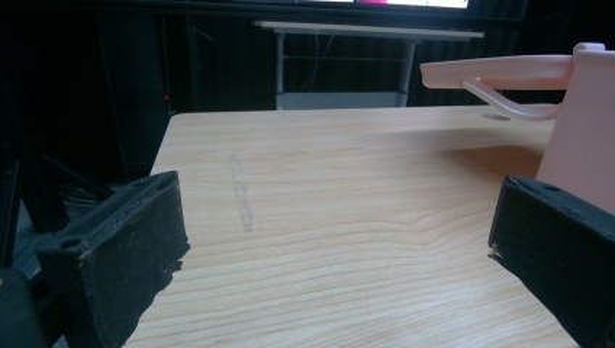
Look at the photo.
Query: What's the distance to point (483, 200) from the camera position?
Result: Around 26.3 cm.
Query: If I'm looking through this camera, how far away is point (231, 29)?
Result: Around 106.3 cm.
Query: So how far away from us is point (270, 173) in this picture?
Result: Around 29.3 cm.
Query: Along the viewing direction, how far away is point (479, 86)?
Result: Around 29.9 cm.
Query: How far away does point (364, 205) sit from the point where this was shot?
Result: Around 25.1 cm.
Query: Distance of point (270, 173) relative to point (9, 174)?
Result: Around 79.3 cm.
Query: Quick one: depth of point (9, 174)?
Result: Around 73.0 cm.
